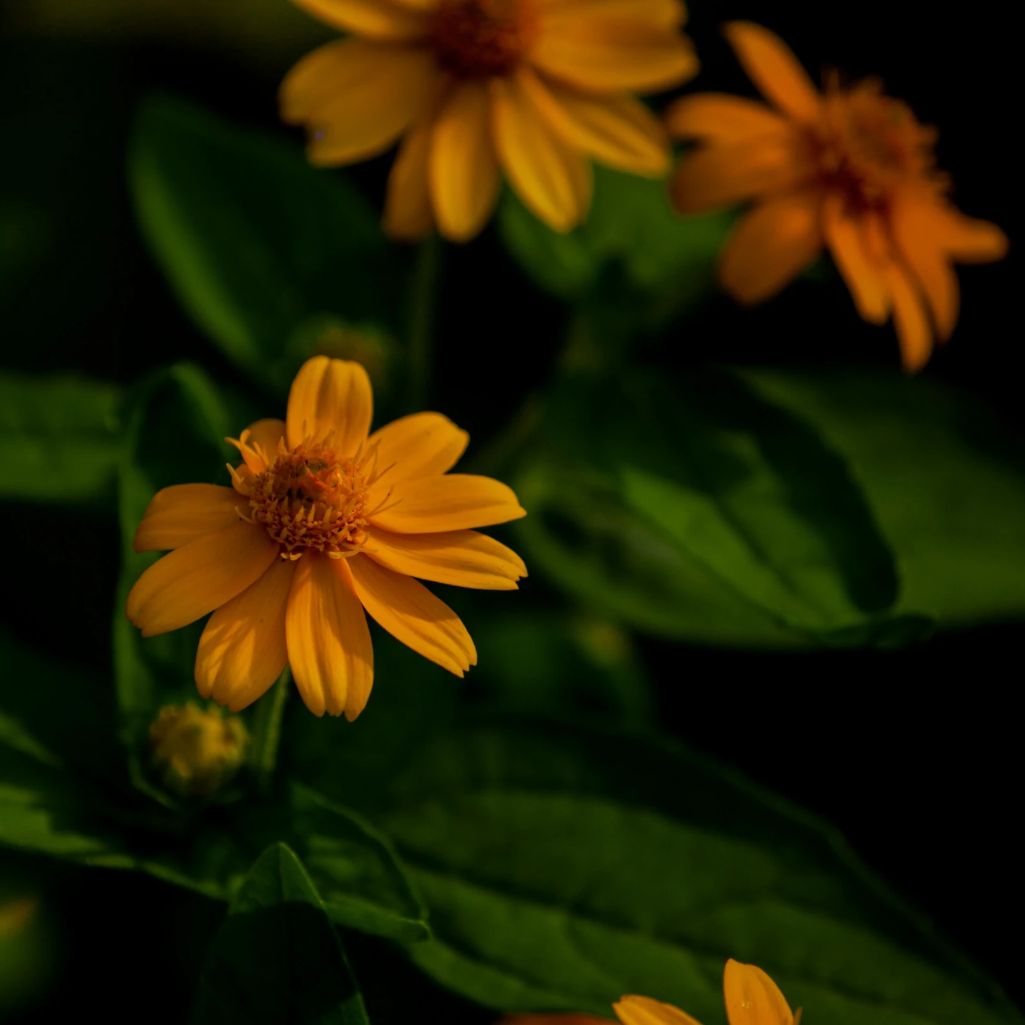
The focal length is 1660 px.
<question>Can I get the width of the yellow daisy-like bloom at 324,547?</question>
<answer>2.7 centimeters</answer>
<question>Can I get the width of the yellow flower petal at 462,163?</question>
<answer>0.5 centimeters</answer>
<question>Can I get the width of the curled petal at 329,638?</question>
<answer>0.6 centimeters</answer>
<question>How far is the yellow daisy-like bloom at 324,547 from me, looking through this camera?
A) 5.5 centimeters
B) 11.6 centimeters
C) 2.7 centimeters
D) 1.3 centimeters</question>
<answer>B</answer>
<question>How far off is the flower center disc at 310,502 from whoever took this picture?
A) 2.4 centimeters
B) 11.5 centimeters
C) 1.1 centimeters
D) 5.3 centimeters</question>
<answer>B</answer>
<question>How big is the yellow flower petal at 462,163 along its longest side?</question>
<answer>1.3 centimeters</answer>
